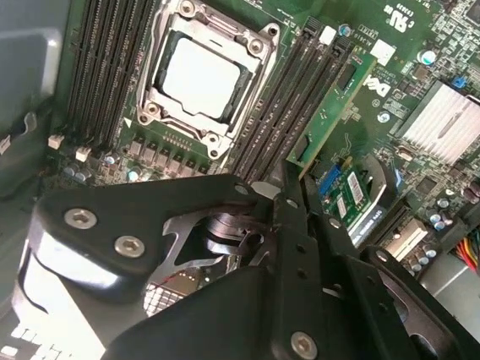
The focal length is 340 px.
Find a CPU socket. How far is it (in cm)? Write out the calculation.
Position in the image: (209, 66)
Endpoints: (145, 62), (258, 95)
Apparent size = √((258 - 145)² + (95 - 62)²) = 118 px
Actual size ≈ 7.6 cm
Distance from the camera = focal length · actual size / apparent size = 340 · 7.6 / 118 = 21.9 cm
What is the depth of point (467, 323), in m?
0.237
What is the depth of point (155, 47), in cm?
21.4
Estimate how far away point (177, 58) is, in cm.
21.2
